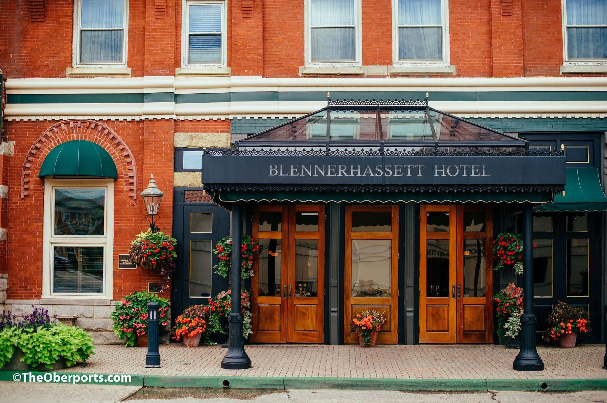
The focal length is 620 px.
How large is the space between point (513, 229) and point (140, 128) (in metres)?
8.01

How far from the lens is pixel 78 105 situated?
1306cm

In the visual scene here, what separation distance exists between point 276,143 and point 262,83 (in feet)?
9.37

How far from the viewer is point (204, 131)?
13.0m

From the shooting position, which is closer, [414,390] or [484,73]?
[414,390]

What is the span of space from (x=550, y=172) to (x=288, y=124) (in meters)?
4.53

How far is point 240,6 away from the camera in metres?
13.0

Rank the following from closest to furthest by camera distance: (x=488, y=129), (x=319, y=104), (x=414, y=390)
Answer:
(x=414, y=390)
(x=488, y=129)
(x=319, y=104)

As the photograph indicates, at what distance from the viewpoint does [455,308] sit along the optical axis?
12398 mm

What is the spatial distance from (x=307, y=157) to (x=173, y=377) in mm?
4005

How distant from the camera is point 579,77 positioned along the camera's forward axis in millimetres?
12695

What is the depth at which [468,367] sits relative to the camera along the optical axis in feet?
33.3

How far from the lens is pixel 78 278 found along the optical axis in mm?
13000

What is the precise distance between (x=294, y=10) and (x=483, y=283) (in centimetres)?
693

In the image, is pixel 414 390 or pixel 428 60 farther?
pixel 428 60

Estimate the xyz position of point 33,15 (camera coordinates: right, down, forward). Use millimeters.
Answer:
(-5842, -4028, 13336)

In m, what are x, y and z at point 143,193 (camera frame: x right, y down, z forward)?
(-3.17, -0.16, 12.19)

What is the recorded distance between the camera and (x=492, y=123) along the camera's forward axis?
1273 cm

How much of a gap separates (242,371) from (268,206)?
384cm

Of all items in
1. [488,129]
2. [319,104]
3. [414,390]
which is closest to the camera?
[414,390]

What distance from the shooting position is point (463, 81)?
12.7 metres

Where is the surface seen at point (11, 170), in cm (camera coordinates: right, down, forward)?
(-619, -66, 1308)

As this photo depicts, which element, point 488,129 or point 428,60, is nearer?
point 488,129
